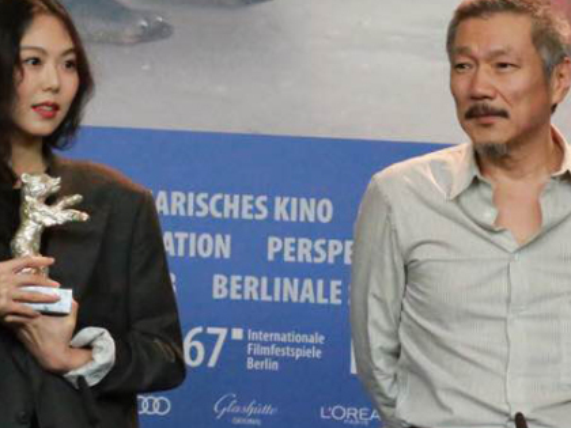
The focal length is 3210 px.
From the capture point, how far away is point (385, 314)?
6.88 meters

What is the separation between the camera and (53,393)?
6235 millimetres

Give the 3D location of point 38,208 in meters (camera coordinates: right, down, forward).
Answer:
(-0.47, -0.01, 6.12)

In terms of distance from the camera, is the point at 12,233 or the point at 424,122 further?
the point at 424,122

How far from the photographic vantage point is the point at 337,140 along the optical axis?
10.5 m

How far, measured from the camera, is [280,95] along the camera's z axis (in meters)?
10.6

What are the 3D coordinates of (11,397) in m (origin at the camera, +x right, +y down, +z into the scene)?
(-0.53, 0.36, 6.23)

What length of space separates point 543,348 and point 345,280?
13.3ft

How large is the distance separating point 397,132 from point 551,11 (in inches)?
145

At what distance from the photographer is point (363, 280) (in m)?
6.98

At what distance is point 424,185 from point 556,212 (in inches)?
13.3

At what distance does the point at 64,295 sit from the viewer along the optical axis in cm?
600

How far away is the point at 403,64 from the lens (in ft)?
34.6

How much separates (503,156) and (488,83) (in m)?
0.19

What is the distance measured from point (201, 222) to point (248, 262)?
0.20 metres

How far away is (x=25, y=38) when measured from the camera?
255 inches

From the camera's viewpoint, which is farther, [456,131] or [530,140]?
[456,131]

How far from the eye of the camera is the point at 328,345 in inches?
411

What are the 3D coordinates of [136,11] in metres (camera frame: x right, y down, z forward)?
(-0.49, -0.67, 10.61)

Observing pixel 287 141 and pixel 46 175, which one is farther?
pixel 287 141

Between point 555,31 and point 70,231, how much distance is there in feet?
3.68
